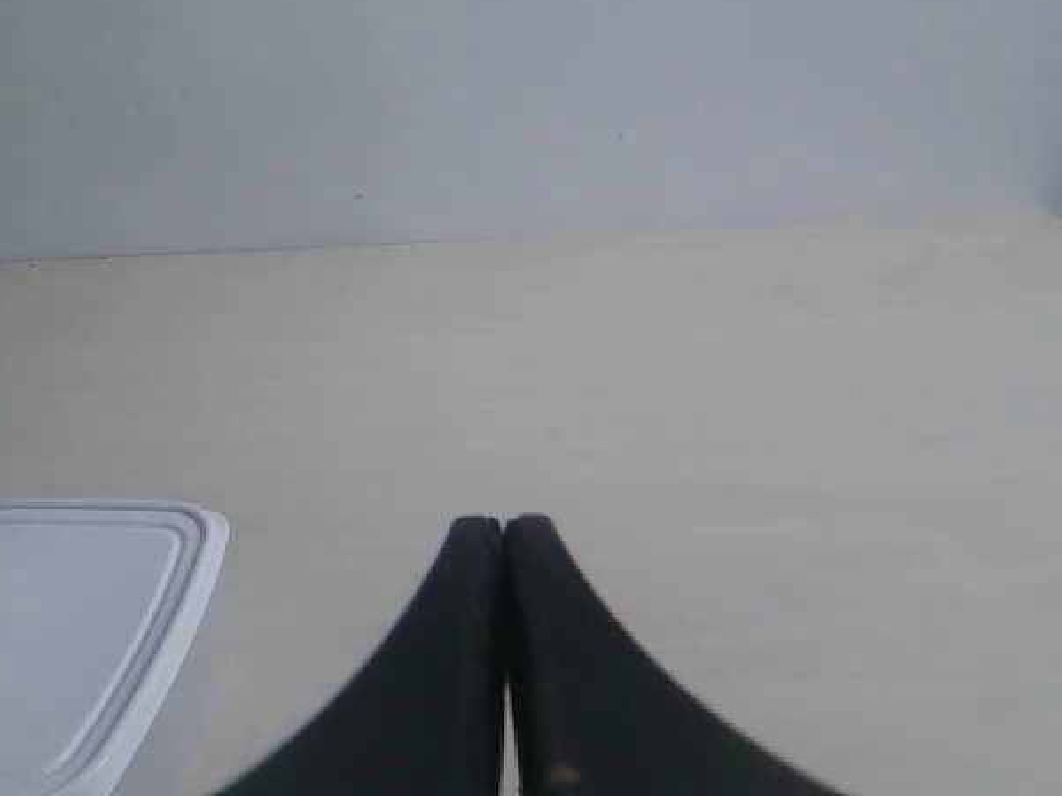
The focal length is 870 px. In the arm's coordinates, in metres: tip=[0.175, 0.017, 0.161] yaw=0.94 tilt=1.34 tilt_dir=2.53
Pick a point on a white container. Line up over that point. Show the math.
White container: pixel (52, 639)
Going straight down, the gripper lands: below the image
Error right in the image ≈ -0.151 m
Error up in the image ≈ 0.107 m
Image right, in the arm's axes = (cos(yaw), sin(yaw)) = (cos(0.94), sin(0.94)) = (0.590, 0.808)
Image up, in the arm's axes = (-sin(yaw), cos(yaw)) = (-0.808, 0.590)
Move = error right · image right + error up · image up = -0.151 · (0.590, 0.808) + 0.107 · (-0.808, 0.590) = (-0.176, -0.059) m
Target = tip + move = (0.175, 0.017) + (-0.176, -0.059) = (-0.001, -0.042) m
Length of the move = √((-0.176)² + (-0.059)²) = 0.186 m
Lined up to begin with (within 0.02 m)? 0.186 ≥ 0.02, so no
